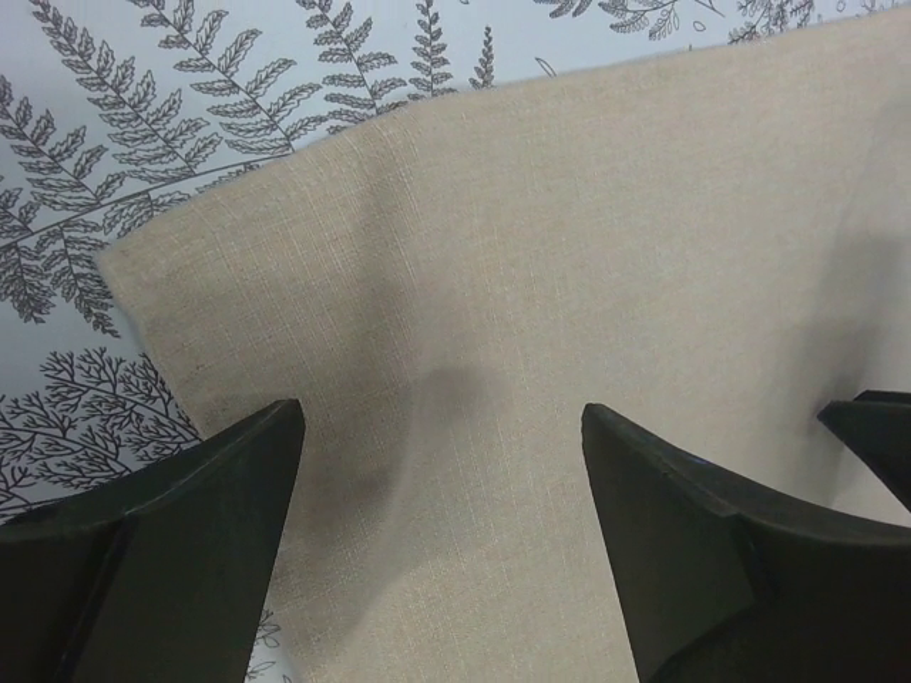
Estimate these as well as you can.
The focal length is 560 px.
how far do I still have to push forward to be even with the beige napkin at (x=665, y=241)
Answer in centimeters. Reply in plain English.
It's 8.4 cm.
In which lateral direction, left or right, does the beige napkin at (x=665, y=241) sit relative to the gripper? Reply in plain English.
Right, as far as I can tell.
